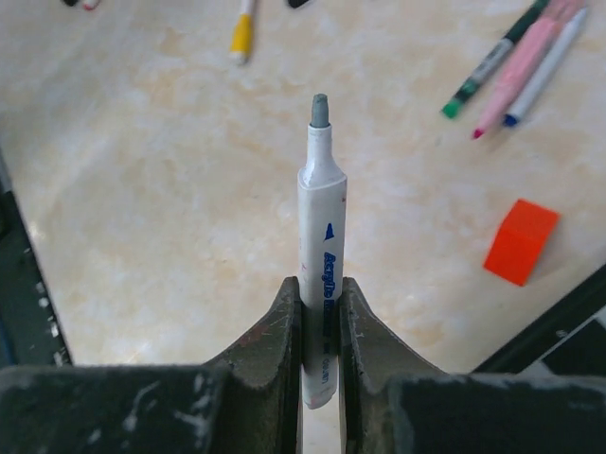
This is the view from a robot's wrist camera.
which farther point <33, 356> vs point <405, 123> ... point <33, 356>
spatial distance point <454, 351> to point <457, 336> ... 1 centimeter
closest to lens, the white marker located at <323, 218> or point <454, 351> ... the white marker located at <323, 218>
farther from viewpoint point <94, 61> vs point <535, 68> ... point <94, 61>
